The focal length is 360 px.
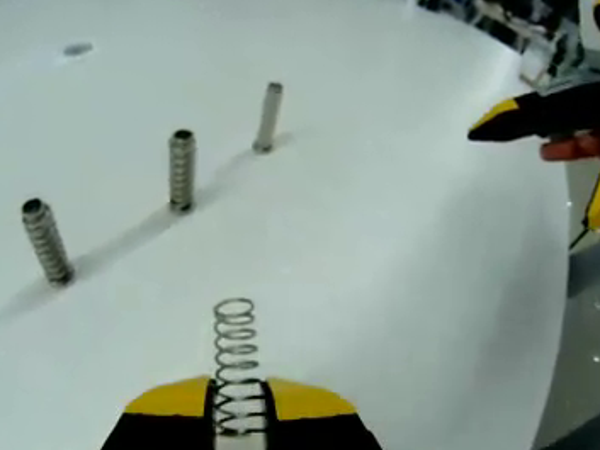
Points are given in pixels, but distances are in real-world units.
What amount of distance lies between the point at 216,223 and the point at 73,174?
4.44 inches

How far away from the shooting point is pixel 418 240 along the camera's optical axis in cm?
26.3

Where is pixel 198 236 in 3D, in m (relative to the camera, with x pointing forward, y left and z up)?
(0.213, 0.062, -0.007)

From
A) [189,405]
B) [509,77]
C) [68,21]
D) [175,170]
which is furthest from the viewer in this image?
[509,77]

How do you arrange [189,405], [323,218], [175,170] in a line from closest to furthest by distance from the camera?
1. [189,405]
2. [175,170]
3. [323,218]

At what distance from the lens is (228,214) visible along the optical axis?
23.2 centimetres

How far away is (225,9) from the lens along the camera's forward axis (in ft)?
1.832

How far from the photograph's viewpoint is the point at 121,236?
0.198 metres

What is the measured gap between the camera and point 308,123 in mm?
335

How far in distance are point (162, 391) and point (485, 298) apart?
234 millimetres

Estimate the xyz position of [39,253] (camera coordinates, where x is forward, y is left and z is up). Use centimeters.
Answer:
(14.4, 12.6, -1.6)

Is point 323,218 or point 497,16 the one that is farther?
point 497,16

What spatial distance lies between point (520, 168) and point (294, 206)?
0.342m

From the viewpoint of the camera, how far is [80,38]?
376 millimetres

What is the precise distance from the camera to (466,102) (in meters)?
0.511

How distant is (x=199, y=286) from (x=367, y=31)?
65.5 centimetres

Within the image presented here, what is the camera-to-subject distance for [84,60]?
13.19 inches

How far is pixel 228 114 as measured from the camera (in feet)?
1.028

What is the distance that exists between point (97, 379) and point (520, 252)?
340 millimetres

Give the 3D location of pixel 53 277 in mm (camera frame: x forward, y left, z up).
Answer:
(159, 130, -30)

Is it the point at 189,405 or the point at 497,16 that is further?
the point at 497,16

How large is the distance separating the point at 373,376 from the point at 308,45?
0.471 metres

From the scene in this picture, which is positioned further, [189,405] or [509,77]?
[509,77]
